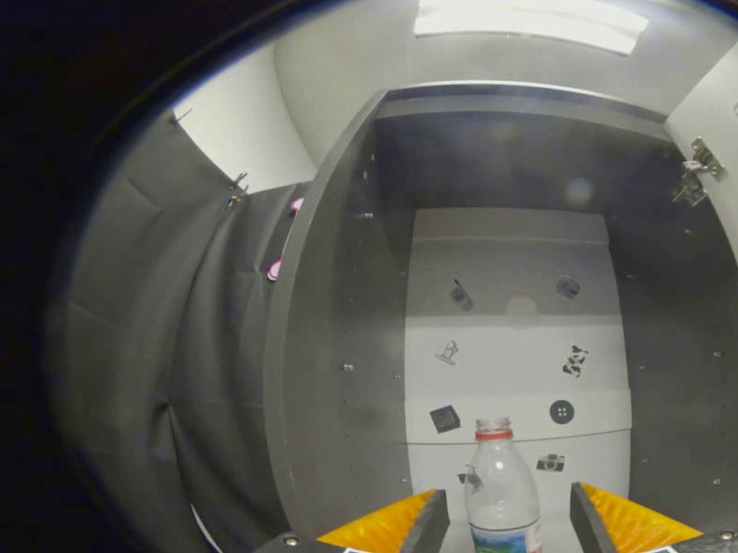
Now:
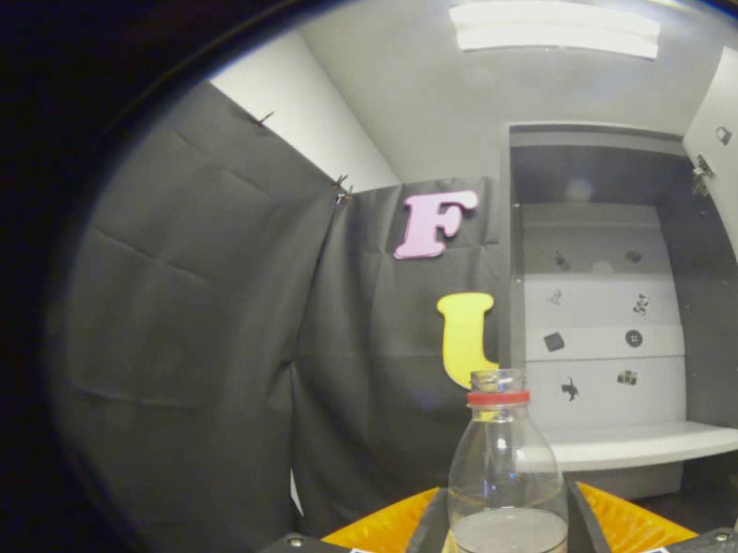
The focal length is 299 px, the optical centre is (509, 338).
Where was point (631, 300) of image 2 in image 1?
[561, 356]
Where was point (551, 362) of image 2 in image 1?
[441, 447]
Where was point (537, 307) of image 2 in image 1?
[422, 367]
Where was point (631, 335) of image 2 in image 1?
[558, 407]
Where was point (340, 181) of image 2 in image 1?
[238, 180]
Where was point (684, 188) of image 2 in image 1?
[656, 190]
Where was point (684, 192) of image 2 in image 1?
[656, 195]
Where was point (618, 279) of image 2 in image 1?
[543, 323]
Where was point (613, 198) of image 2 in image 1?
[547, 201]
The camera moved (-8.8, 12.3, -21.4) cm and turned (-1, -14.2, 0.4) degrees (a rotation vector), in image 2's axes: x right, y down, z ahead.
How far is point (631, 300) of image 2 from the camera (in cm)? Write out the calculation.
In image 1: (561, 356)
Lens distortion: too large to triangulate
Depth by eye ≈ 66.0 cm
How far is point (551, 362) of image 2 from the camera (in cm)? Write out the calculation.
In image 1: (441, 447)
Lens distortion: too large to triangulate
Depth by eye ≈ 65.4 cm
